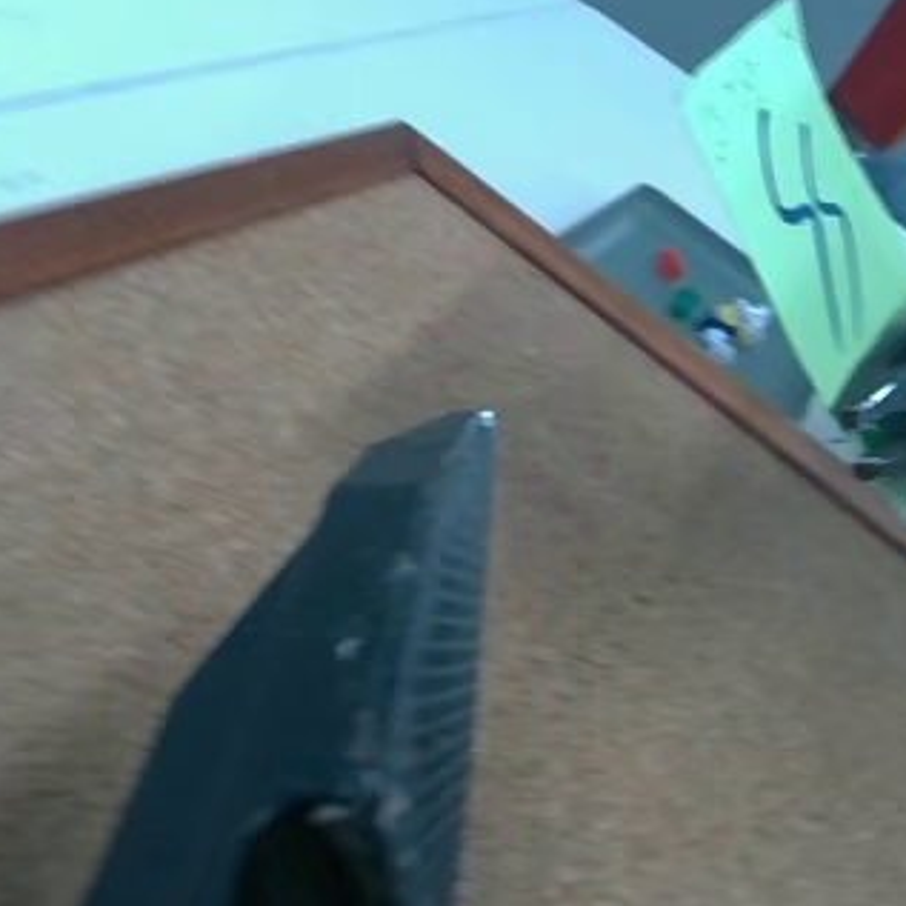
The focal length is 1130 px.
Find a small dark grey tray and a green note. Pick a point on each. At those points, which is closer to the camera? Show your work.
Small dark grey tray: at (627, 232), depth ≈ 38.1 cm
Green note: at (835, 267), depth ≈ 18.3 cm
Comparison: 18.3 < 38.1
Answer: green note
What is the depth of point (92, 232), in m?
0.217
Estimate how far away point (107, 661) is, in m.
0.152
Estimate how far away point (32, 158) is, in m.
0.231
